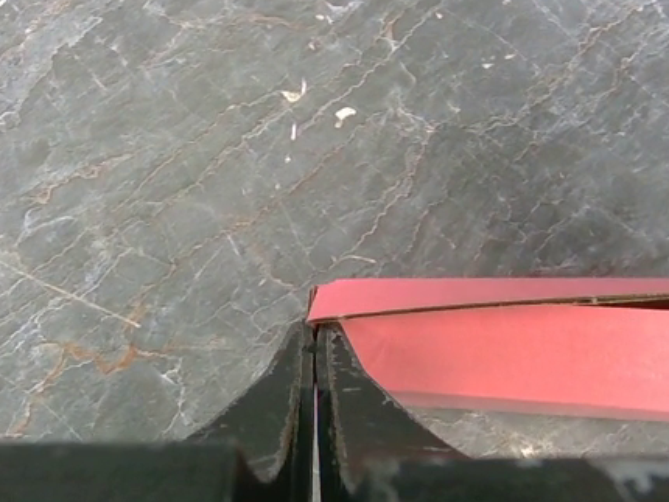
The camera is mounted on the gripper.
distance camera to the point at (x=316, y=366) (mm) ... 117
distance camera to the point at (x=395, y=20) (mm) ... 273
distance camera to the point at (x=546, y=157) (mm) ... 247
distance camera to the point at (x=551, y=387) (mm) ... 137
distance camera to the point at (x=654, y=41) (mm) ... 259
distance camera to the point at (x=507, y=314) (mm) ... 142
